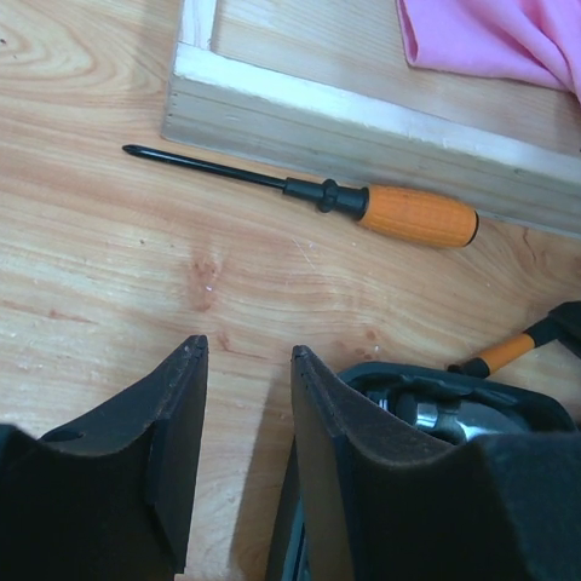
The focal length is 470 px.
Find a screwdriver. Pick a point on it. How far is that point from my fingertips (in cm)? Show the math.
Where the fingertips would meet: at (248, 353), depth ≈ 14.9 cm
Screwdriver: at (419, 217), depth ≈ 24.1 cm
Ahead = object depth − fingertip depth = 24.1 − 14.9 = 9.2 cm
Right of the fingertips ≈ 8.7 cm
Down from the fingertips ≈ -5.8 cm
Distance = √(ahead² + right² + down²) = √(9.2² + 8.7² + (-5.8)²) = 13.9 cm
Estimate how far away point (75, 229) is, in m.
0.215
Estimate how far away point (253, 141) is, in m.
0.228
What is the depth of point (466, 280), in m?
0.270
